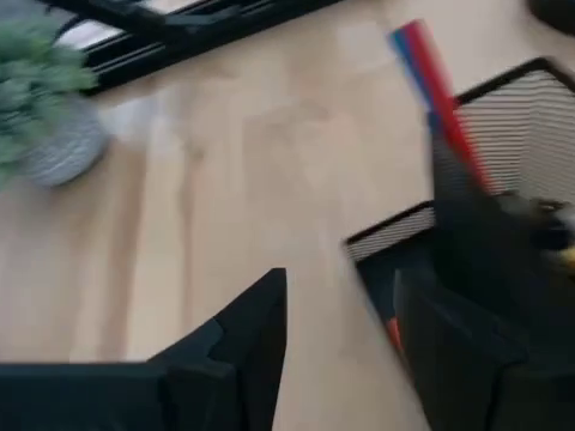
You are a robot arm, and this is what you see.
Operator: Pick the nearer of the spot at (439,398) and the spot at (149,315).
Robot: spot at (439,398)
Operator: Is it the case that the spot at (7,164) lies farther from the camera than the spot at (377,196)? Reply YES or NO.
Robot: YES
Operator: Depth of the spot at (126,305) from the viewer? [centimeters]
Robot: 28.1
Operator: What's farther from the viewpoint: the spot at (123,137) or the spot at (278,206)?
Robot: spot at (123,137)
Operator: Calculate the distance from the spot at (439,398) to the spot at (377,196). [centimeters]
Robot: 19.2
